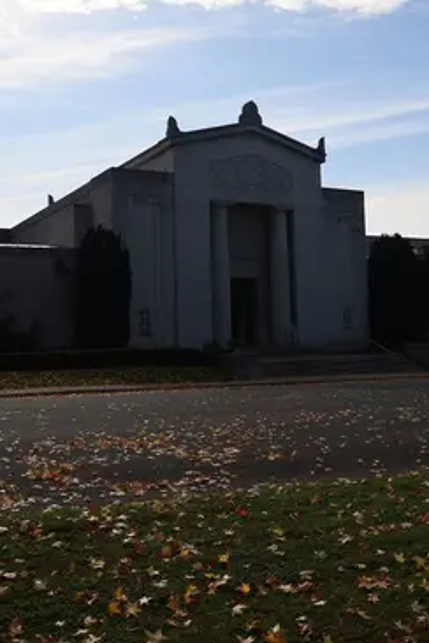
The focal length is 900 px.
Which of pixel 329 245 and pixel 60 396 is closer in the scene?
pixel 60 396

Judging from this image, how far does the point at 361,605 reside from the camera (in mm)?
5244

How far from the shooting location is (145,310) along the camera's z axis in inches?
1626

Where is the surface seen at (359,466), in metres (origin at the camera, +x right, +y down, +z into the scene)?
(1.84, 1.83, 11.39)

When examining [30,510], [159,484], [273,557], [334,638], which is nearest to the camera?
[334,638]

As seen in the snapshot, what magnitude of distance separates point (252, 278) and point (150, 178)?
308 inches

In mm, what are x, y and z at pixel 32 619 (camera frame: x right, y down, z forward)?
(-1038, 1704, 5325)

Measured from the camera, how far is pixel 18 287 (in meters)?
39.3

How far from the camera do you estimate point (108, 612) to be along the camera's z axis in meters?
5.36

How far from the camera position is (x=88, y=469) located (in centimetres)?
1131

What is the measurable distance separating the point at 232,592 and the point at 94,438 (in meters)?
8.99

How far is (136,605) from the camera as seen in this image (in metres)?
5.43

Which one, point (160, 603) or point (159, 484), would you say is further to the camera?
point (159, 484)

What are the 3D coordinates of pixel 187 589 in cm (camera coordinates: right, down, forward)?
(-16, 165, 567)

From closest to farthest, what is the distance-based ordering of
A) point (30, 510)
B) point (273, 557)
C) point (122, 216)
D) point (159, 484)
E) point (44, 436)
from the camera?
point (273, 557), point (30, 510), point (159, 484), point (44, 436), point (122, 216)

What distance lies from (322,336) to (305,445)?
1279 inches

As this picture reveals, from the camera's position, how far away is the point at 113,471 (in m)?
11.2

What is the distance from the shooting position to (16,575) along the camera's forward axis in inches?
242

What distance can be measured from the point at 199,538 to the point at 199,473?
3910 millimetres

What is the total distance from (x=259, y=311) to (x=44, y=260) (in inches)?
458

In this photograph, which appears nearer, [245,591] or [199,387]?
[245,591]

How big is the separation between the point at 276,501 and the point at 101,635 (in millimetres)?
3555

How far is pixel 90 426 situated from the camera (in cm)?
1637
